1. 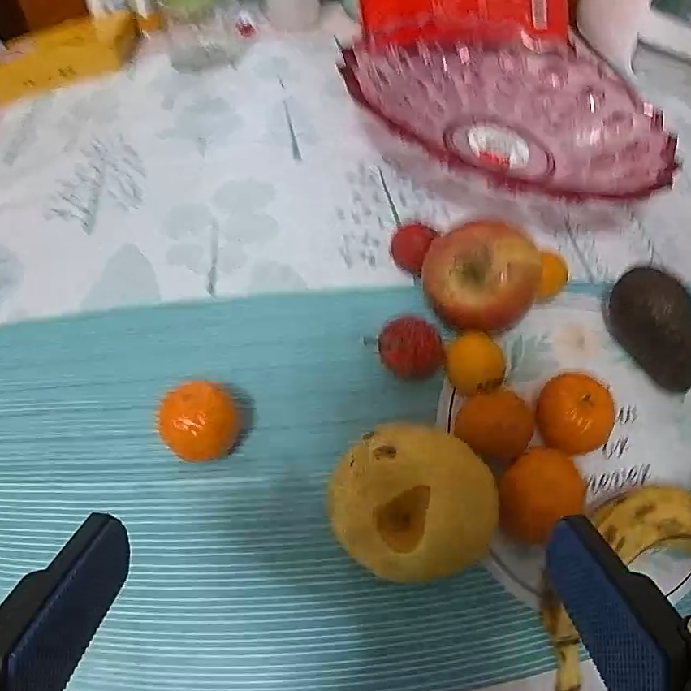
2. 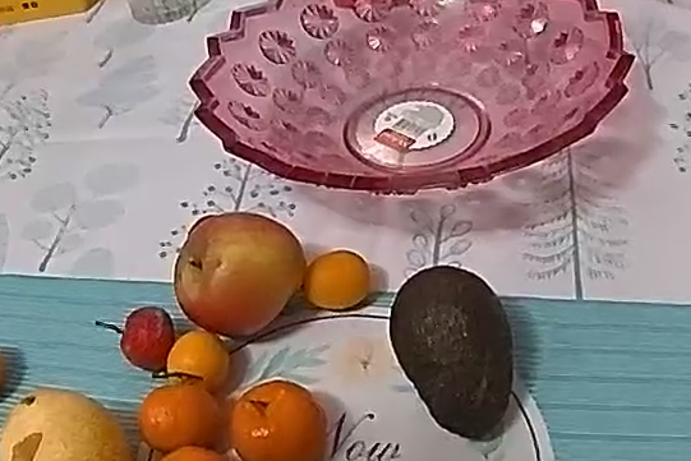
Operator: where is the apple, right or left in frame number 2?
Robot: left
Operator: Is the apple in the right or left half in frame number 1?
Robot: right
